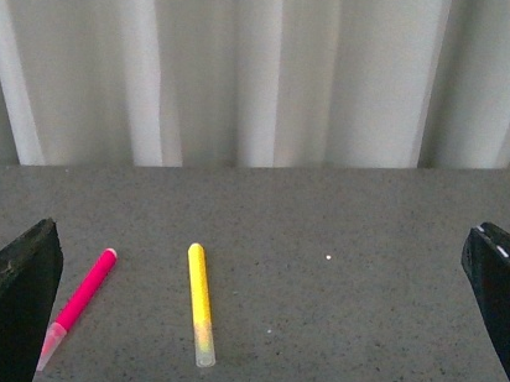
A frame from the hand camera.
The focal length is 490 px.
How much left-right adjustment before the fingers are lined up with the pink pen?
left: 13.2 centimetres
In gripper-forward terms, how far away is the pink pen from the tips?
21.5 centimetres
